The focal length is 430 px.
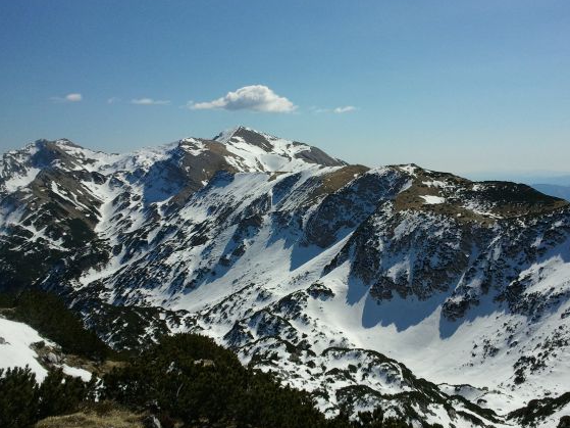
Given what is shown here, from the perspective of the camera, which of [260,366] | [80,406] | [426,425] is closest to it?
[80,406]

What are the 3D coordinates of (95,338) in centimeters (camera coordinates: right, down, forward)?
(-1721, 1135, 3963)

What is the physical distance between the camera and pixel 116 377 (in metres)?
25.4

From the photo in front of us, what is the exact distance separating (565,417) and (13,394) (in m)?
54.1

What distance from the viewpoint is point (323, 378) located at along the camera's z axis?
70957 millimetres

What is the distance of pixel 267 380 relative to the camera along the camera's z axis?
102 feet

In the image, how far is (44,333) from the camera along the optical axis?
36.3m

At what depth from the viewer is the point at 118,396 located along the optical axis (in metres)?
24.8

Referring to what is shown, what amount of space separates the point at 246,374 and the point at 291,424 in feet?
23.3

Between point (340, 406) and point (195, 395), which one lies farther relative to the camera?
point (340, 406)

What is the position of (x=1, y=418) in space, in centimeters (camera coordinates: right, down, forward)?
(-1184, 855, 1825)

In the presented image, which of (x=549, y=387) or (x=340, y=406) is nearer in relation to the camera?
(x=340, y=406)

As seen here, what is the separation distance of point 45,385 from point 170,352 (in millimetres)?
12948

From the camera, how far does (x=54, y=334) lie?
3640cm

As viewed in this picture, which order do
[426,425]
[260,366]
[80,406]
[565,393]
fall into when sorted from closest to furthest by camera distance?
[80,406]
[426,425]
[565,393]
[260,366]

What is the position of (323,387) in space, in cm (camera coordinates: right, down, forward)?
(591, 2646, 6566)

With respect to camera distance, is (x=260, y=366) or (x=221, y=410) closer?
(x=221, y=410)

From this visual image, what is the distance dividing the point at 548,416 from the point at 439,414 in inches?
520

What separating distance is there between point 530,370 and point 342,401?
36270mm

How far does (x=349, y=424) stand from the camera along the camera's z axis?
23545 mm

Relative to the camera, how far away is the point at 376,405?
56.3 m

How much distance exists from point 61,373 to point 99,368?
1237 centimetres

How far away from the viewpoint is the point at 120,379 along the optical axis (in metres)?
25.4
